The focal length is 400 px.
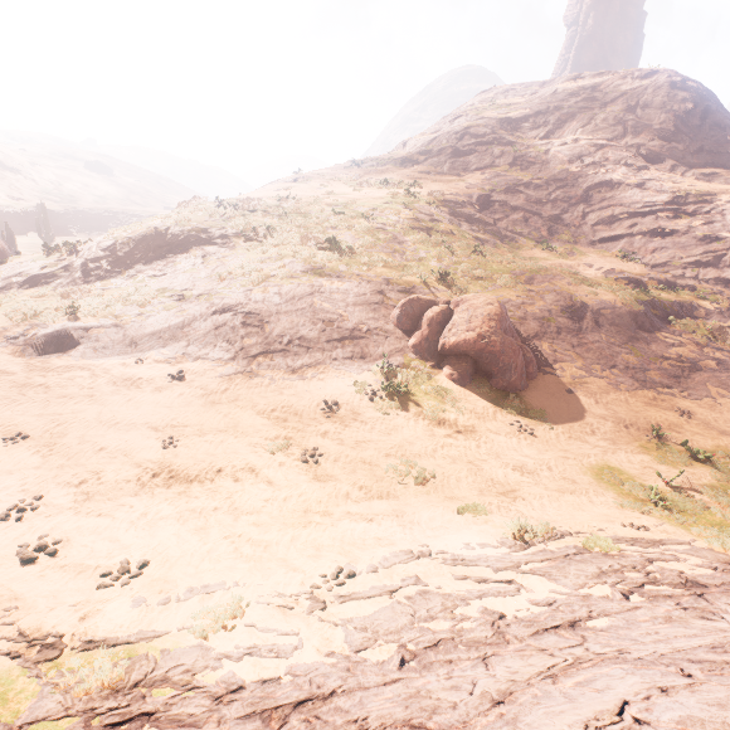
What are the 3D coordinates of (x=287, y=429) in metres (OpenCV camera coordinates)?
(-2.22, 1.88, 11.68)

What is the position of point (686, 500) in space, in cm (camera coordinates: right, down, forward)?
(797, 335, 969)

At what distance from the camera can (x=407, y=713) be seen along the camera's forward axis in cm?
293

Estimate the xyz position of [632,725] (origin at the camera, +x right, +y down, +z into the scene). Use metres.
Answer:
(1.39, 1.87, 2.02)

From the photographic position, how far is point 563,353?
53.2 ft

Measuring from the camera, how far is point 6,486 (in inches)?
338

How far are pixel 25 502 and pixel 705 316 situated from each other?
88.5ft

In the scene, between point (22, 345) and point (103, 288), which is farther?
point (103, 288)

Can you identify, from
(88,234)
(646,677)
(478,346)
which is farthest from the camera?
(88,234)

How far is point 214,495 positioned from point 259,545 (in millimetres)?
2150

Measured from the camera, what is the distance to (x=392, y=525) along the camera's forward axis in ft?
26.3

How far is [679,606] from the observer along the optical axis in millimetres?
4556

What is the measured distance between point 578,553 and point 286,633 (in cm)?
487

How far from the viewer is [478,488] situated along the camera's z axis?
31.8 feet

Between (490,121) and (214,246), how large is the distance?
109ft

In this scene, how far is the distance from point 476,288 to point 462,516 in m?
13.1

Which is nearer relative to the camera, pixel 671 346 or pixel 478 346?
pixel 478 346

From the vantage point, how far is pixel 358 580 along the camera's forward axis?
604 centimetres

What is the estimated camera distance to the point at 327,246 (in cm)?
2018

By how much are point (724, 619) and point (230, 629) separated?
5517mm

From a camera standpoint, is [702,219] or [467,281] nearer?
[467,281]

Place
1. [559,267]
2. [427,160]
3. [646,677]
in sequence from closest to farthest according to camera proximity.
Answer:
[646,677], [559,267], [427,160]

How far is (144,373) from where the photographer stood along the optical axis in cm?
1417
